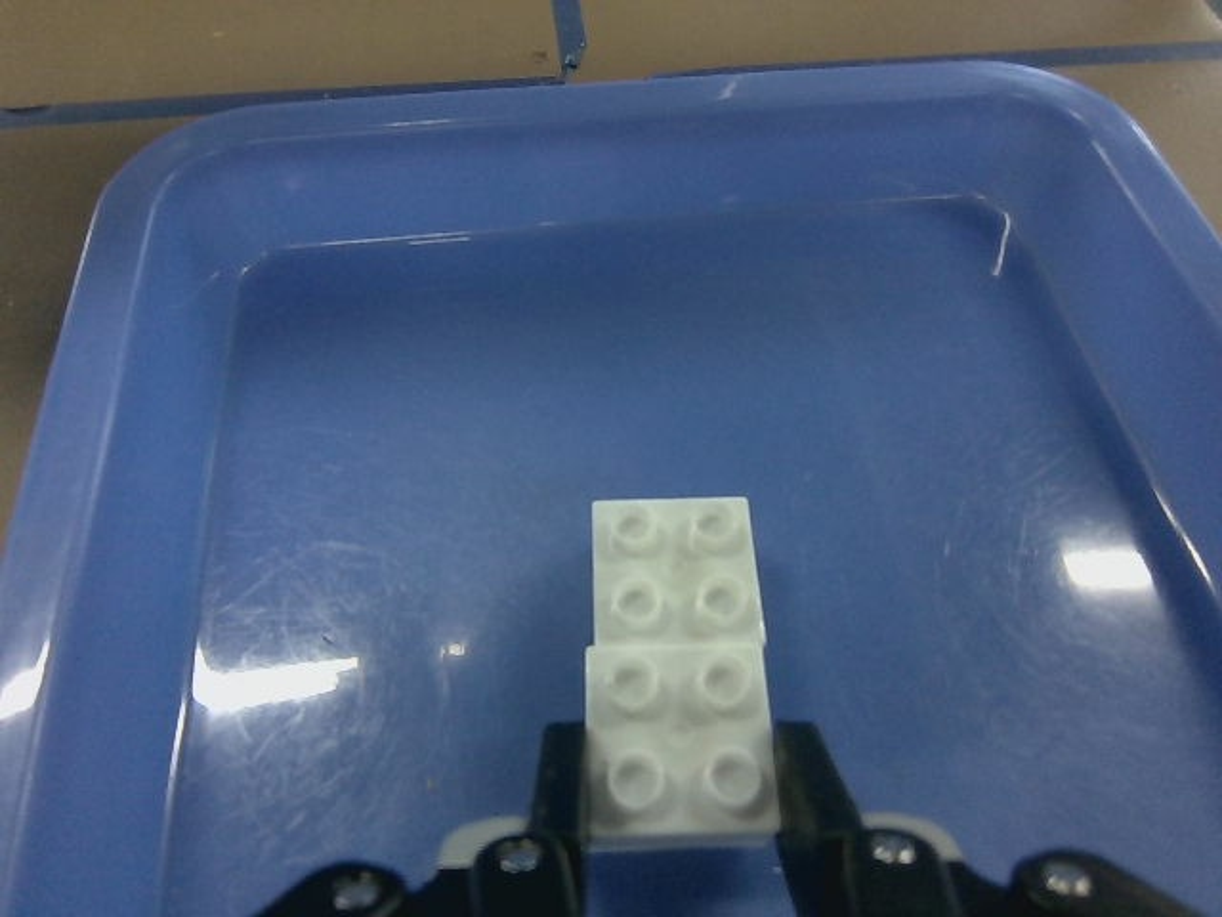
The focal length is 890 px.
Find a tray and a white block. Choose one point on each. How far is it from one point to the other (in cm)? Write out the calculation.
Tray: pixel (902, 306), depth ≈ 23.9 cm
White block: pixel (676, 581), depth ≈ 17.2 cm
Difference in the image plane ≈ 9.2 cm
Depth difference = 23.9 − 17.2 = 6.7 cm
Distance = √(difference in the image plane² + depth difference²) = √(9.2² + 6.7²) = 11.4 cm
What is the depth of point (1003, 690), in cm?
18.2
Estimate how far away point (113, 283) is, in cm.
20.1
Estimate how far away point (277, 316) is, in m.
0.235
